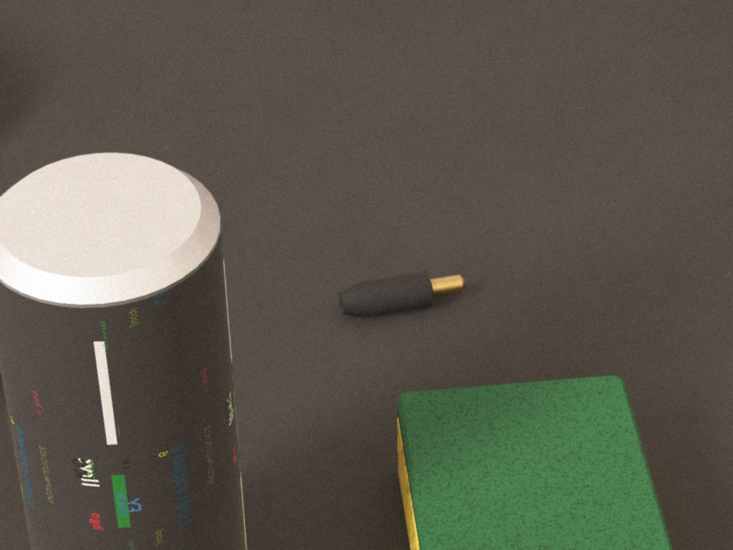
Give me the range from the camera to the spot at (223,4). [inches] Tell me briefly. 31.0 in.
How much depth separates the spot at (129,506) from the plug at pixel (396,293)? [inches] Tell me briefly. 6.0 in more distance.
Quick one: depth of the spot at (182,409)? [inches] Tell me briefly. 18.8 in from the camera.
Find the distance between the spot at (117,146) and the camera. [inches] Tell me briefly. 28.3 in or so.
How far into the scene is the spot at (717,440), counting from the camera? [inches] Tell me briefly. I'd say 23.7 in.
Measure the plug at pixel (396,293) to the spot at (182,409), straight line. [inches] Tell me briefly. Somewhere around 6.8 in.
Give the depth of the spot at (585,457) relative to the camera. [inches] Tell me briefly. It's about 21.9 in away.
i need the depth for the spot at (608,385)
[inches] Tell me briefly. Estimated at 22.7 in.
